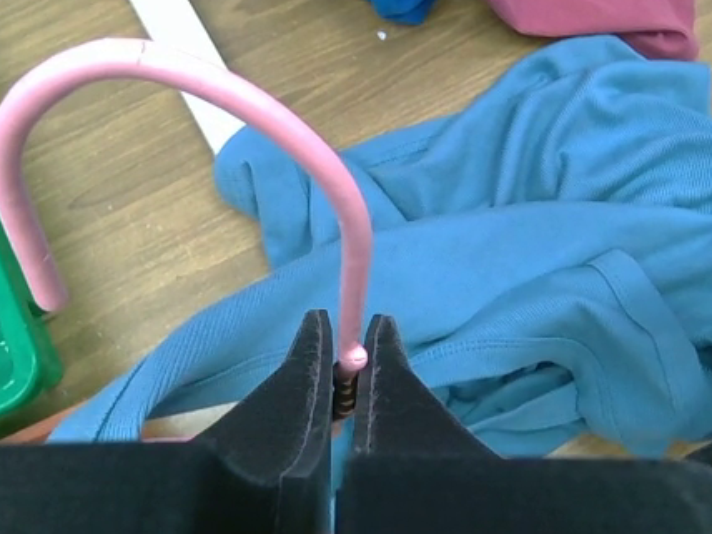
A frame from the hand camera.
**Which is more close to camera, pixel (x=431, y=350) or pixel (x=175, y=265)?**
Pixel (x=431, y=350) is in front.

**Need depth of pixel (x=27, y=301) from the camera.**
Roughly 33.4 cm.

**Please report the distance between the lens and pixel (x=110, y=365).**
36.0 cm or so.

